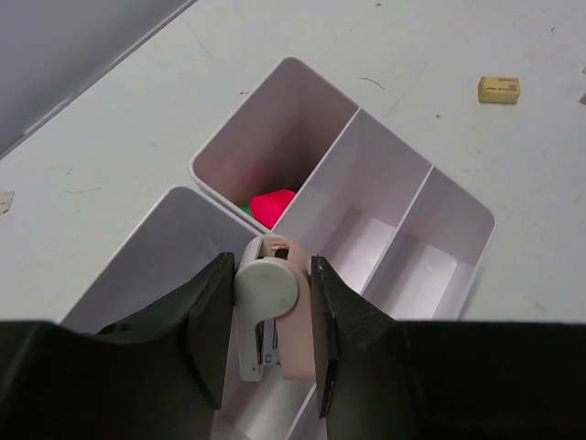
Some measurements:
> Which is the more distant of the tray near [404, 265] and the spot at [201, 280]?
the tray near [404, 265]
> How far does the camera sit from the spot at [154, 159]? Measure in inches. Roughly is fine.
about 14 inches
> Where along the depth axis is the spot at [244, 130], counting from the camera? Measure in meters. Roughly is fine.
about 0.20 meters
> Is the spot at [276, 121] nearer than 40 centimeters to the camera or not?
yes
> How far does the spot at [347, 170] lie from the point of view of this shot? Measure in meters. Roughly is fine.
about 0.23 meters
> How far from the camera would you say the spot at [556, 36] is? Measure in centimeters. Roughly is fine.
about 37 centimeters
